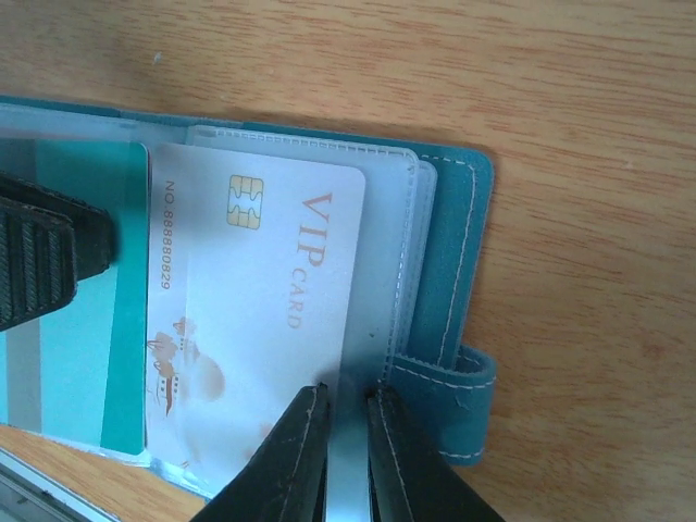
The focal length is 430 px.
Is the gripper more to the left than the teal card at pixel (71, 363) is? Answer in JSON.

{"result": false}

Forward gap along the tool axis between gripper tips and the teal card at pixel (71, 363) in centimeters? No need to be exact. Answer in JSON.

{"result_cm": 2}

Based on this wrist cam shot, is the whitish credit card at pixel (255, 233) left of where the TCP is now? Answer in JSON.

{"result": true}

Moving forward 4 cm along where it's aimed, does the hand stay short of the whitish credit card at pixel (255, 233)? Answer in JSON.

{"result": false}

